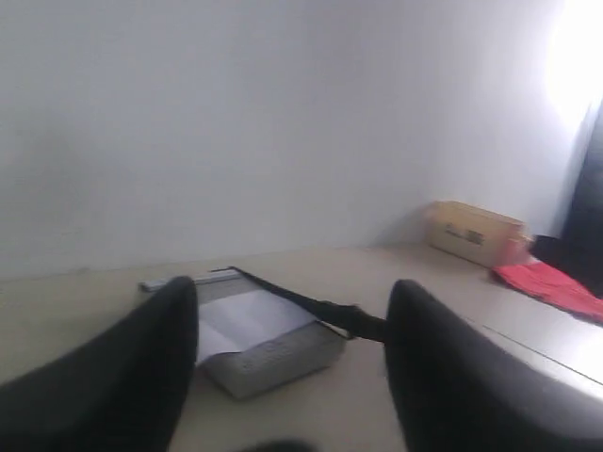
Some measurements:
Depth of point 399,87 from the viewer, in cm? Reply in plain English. The range from the camera to point 399,87 is 114.1cm.
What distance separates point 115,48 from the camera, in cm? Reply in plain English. Point 115,48 is at a depth of 64.6cm.
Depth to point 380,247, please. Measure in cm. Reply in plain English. From the lens, point 380,247 is about 126.0cm away.
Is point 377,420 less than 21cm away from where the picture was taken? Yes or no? No.
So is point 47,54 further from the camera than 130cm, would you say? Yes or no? No.
